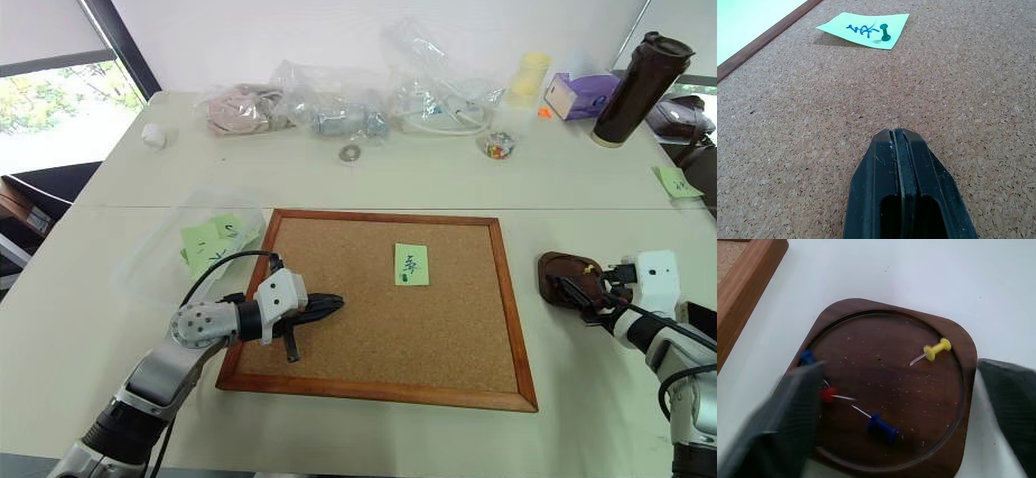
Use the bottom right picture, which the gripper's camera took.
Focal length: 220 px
Roughly how far is the yellow pushpin at (937, 349) from the red pushpin at (829, 394) in the actual scene? (Unit: inches) Roughly is fine. Number only.
=> 2
What's nearer the camera in this picture, the surface at (765, 336) or the red pushpin at (829, 394)?
=> red pushpin at (829, 394)
what is distance of the yellow pushpin at (937, 349) to the camera
(Unit: inches) Roughly is fine. Number only.
=> 4
Measure the surface at (743, 247) to the surface at (921, 343), straight line. (Unit: inches) Roughly is fine. Number only.
=> 6
dist the surface at (951, 364) to the surface at (765, 336)? (Unit: inches) Roughly is fine. Number only.
=> 4
Give the depth of the surface at (743, 247) relative to the camera. (Unit: inches) Roughly is fine. Number only.
=> 6
How much farther into the scene does the surface at (763, 242) lie than the surface at (941, 407)? (Unit: inches) Roughly is fine. Number only.
=> 2
